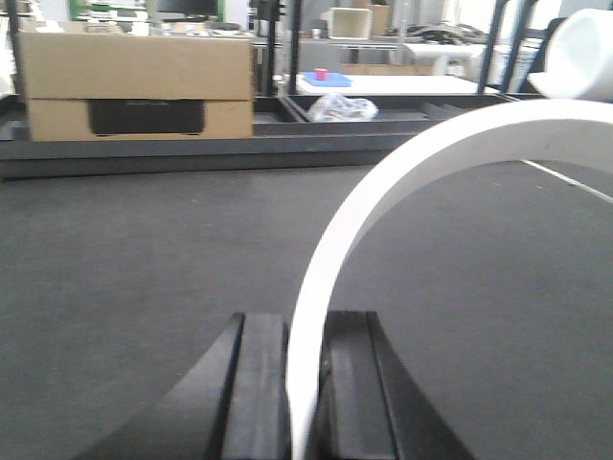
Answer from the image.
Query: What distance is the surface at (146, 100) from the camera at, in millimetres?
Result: 1066
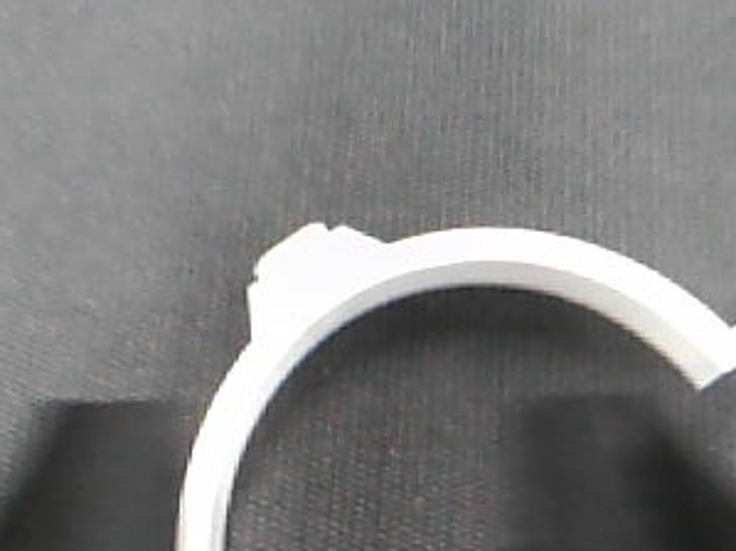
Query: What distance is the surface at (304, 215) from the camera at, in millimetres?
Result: 270
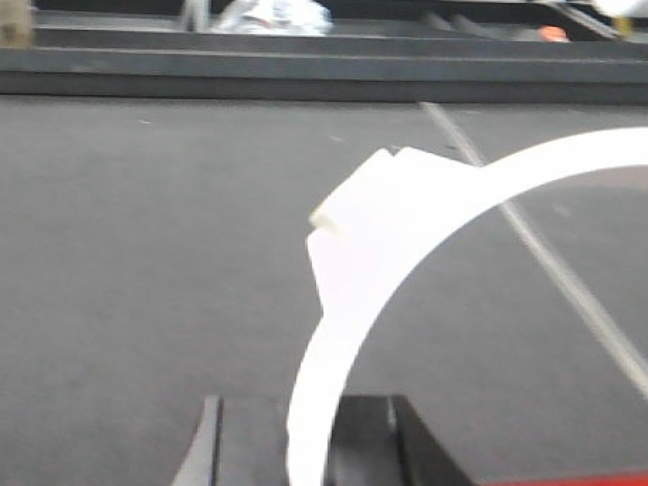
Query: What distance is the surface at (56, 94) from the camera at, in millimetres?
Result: 1191
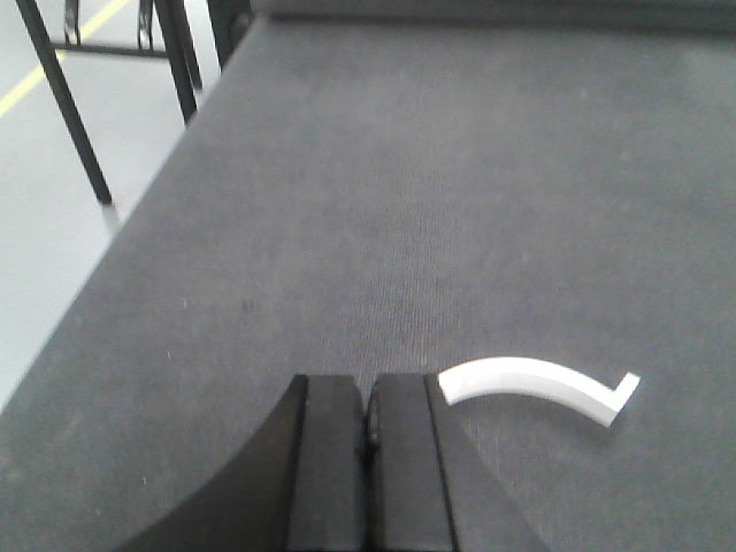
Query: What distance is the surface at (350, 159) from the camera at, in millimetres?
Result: 523
